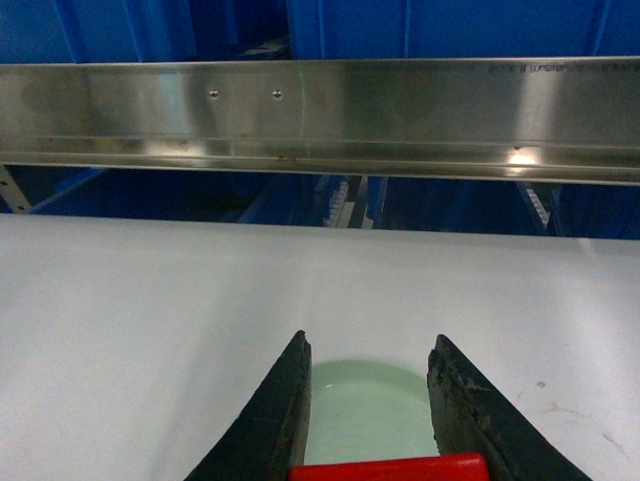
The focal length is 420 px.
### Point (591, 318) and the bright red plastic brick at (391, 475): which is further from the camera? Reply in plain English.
Looks like point (591, 318).

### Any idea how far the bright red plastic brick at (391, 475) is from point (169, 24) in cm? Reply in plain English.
I'd say 39.6 cm.

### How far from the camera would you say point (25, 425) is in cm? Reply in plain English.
It's about 32.0 cm away.

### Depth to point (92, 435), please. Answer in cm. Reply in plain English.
Around 30.9 cm.

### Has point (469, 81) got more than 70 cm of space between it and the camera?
no

